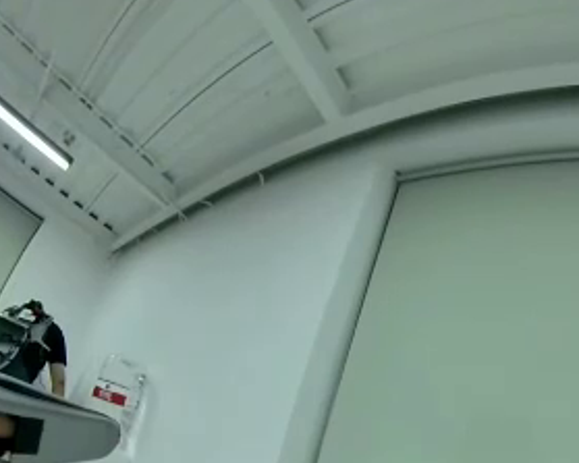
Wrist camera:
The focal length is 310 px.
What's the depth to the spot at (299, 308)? 1190 mm
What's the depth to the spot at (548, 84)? 1070 mm
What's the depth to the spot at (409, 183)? 1562 mm
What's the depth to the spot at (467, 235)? 1114 mm
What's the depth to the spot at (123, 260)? 3835 mm
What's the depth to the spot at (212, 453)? 995 mm
